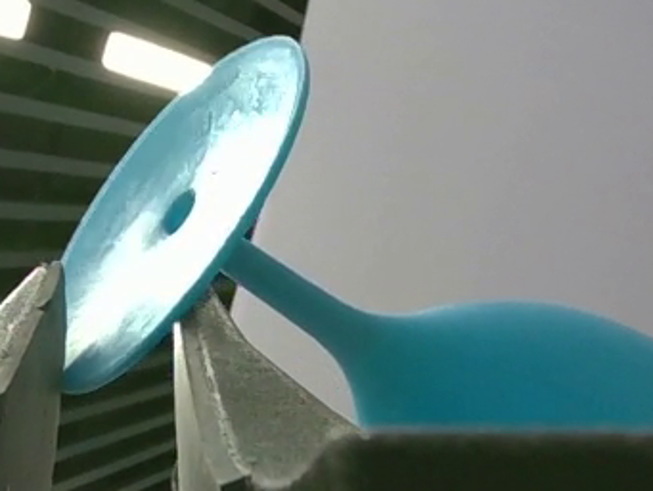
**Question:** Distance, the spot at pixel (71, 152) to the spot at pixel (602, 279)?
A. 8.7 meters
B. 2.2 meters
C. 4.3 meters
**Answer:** B

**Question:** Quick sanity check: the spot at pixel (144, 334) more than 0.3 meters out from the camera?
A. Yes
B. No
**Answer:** B

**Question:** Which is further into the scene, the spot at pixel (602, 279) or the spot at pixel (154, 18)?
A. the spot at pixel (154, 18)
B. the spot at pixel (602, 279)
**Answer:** A

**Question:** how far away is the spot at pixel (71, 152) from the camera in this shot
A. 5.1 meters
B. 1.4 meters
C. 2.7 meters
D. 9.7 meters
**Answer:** C

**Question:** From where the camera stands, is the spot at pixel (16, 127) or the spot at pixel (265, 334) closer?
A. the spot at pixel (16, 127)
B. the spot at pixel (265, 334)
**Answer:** B

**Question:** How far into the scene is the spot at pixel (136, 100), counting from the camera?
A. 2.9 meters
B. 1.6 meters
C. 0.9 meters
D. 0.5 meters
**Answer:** A

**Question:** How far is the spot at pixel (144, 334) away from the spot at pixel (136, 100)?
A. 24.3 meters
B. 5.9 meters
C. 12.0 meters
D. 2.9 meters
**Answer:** D

